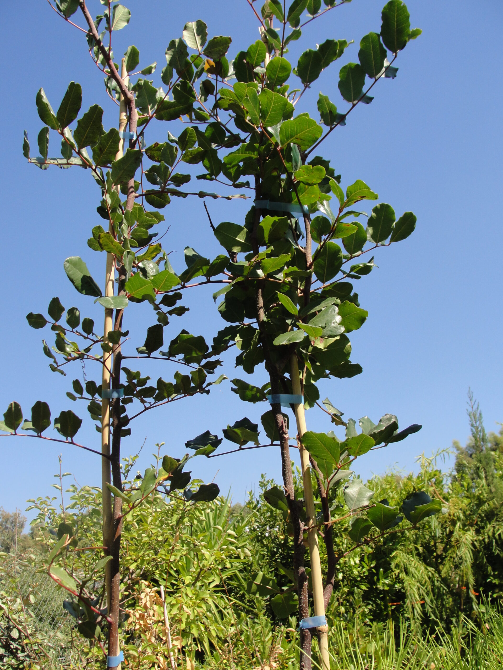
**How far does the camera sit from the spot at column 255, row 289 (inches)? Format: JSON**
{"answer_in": 32.4}

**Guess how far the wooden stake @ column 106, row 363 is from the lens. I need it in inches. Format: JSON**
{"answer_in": 29.8}

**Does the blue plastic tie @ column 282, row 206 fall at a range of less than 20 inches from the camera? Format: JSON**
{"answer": false}

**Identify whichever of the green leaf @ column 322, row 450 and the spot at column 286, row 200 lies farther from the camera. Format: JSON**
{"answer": "spot at column 286, row 200"}

